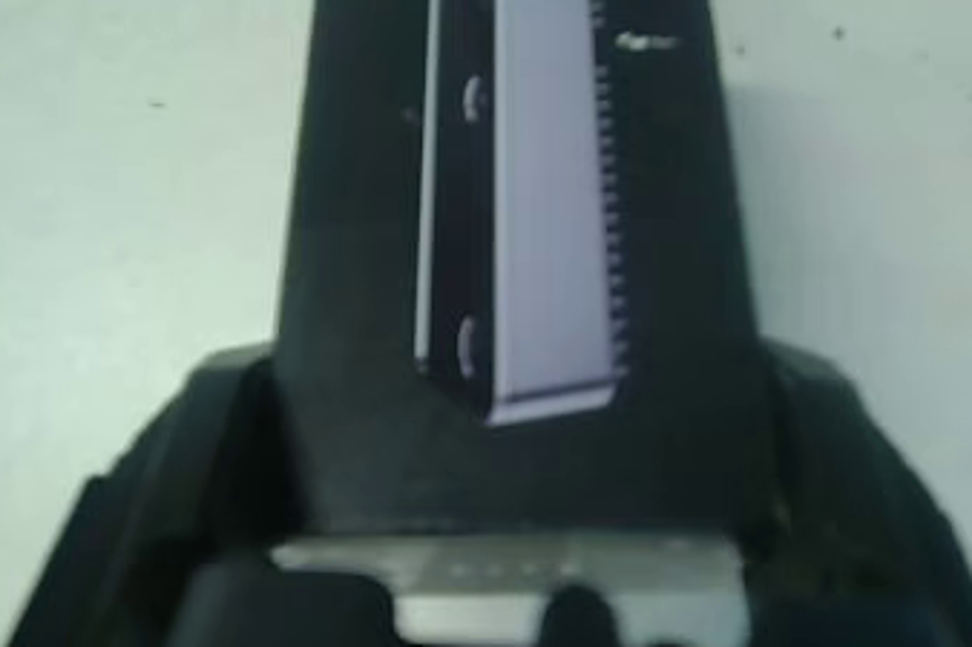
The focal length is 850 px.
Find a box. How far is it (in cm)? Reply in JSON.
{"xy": [519, 346], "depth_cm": 9.8}
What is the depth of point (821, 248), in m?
0.17
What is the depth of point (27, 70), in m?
0.20
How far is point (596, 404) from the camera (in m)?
0.10
